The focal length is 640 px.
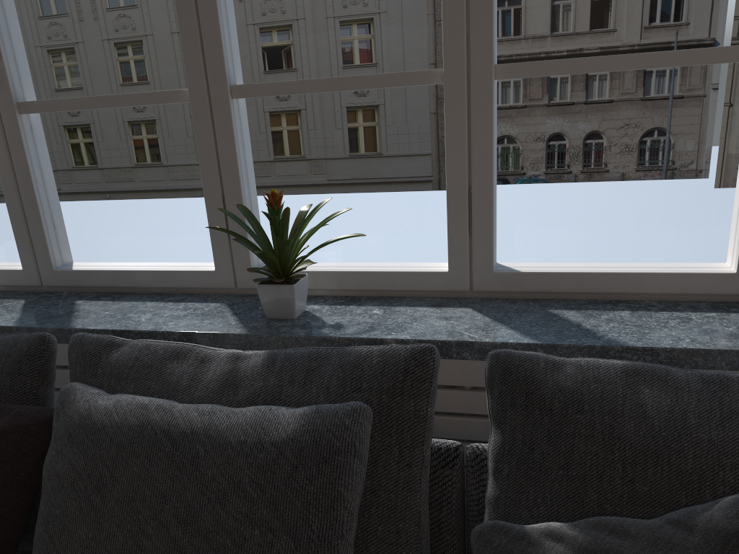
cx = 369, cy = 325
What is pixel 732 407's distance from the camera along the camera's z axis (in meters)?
1.03

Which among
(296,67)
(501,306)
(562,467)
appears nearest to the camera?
(562,467)

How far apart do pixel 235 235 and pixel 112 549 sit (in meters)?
0.74

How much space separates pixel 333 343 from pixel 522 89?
55442 mm

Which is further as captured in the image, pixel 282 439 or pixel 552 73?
pixel 552 73

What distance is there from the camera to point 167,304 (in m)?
1.84

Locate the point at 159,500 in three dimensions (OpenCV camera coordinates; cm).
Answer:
(-37, 31, 113)

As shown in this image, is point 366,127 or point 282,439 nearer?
point 282,439

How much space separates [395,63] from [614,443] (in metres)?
57.1

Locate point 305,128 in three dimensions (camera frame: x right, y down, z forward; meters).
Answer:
(-5.69, -17.56, 56.89)

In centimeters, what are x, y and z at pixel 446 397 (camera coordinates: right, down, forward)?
(18, 17, 148)

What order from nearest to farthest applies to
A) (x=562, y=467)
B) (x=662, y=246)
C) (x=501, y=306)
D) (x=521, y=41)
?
(x=562, y=467) < (x=501, y=306) < (x=662, y=246) < (x=521, y=41)

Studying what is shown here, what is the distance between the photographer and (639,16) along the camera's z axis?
154ft

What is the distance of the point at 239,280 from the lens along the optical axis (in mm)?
1870

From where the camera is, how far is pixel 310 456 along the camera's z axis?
43.0 inches

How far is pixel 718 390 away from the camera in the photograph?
3.48 ft

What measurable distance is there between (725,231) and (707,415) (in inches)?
1761

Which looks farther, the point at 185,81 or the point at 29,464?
the point at 185,81

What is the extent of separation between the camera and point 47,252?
79.1 inches

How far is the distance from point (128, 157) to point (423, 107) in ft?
90.5

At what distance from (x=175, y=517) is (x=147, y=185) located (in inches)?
2499

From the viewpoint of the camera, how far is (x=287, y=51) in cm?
5514

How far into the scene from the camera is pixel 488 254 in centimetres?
166
